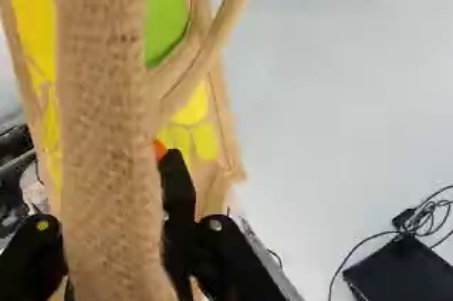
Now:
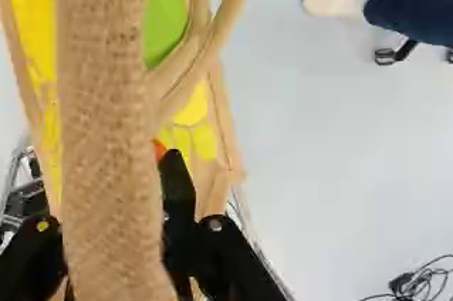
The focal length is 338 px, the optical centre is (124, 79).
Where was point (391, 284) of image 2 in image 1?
[394, 221]
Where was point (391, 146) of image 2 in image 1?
[388, 83]
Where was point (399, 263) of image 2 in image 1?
[401, 200]
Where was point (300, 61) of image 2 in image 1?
[284, 1]
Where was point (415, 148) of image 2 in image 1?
[414, 82]
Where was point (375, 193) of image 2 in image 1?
[374, 134]
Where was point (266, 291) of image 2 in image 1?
on the gripper
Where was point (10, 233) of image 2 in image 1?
out of view
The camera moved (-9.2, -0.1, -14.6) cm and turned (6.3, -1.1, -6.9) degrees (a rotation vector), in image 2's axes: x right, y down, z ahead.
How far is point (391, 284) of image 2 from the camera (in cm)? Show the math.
Same point in image 1: (394, 221)
Lens distortion: too large to triangulate
Depth by eye ~ 174.5 cm
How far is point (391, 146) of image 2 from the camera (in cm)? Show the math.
Same point in image 1: (388, 83)
Lens distortion: small
Without the rotation = (388, 83) rotated by (-6.3, 1.1, 6.9) degrees = (397, 154)
Parallax in y = 154 - 146 = 8 px, too small to triangulate
Depth by eye ~ 150.3 cm
